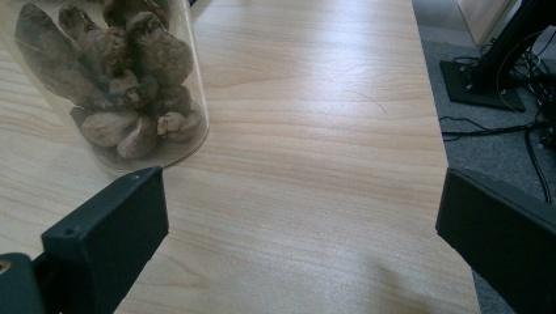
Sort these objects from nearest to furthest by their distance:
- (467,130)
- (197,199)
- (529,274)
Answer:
(529,274) → (197,199) → (467,130)

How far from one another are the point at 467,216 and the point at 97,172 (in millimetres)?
150

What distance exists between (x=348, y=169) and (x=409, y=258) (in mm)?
48

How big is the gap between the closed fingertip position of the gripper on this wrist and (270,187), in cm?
2.4

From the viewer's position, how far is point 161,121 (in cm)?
12.5

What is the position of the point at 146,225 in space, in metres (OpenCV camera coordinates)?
(-0.035, 0.018, 0.077)

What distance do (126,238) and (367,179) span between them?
10.6 cm

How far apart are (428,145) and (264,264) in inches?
4.23

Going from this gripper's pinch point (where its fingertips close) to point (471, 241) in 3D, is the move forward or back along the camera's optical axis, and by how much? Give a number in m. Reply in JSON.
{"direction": "back", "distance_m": 0.035}

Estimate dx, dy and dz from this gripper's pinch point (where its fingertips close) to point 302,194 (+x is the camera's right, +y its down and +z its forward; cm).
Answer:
(0.3, 0.9, 1.9)

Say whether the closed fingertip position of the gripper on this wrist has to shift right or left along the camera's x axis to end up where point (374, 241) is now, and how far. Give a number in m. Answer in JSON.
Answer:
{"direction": "right", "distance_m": 0.031}

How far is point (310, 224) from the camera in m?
0.122

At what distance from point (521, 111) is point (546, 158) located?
25.9 centimetres

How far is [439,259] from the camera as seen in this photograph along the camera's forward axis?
0.373 ft

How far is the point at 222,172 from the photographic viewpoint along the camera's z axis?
0.452 feet

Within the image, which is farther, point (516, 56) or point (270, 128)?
point (516, 56)

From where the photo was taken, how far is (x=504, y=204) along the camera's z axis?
67 millimetres

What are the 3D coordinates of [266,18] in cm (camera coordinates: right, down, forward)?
(-0.8, -11.6, 23.6)

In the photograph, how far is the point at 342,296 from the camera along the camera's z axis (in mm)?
104

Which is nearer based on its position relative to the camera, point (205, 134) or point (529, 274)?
point (529, 274)

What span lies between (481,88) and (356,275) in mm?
1468

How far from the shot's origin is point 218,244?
0.379ft

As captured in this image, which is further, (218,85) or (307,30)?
(307,30)

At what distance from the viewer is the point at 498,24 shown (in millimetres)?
1443

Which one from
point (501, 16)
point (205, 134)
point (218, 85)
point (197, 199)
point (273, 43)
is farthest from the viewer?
point (501, 16)

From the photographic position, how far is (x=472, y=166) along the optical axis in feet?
3.262

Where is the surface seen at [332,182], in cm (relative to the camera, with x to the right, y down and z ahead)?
(2.7, 1.2, 13.6)
